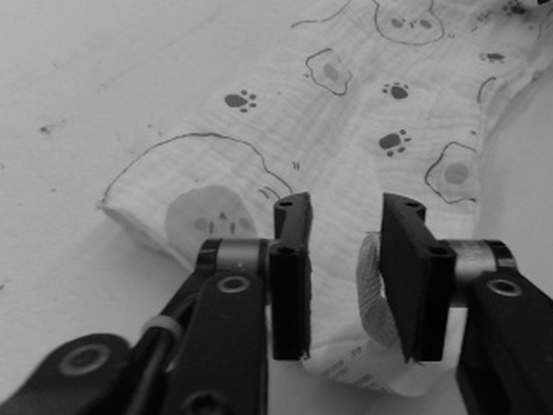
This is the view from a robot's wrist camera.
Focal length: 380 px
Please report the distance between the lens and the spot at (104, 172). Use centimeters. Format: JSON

{"result_cm": 18.4}

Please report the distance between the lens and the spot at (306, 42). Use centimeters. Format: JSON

{"result_cm": 21.5}

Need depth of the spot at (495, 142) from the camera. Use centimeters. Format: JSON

{"result_cm": 19.8}

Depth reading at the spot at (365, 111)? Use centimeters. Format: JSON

{"result_cm": 20.2}

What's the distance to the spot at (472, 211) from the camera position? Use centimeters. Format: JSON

{"result_cm": 15.6}

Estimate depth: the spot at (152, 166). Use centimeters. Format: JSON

{"result_cm": 15.3}

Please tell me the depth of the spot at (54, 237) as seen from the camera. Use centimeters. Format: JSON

{"result_cm": 16.2}

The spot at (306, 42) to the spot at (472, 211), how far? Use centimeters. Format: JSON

{"result_cm": 13.3}

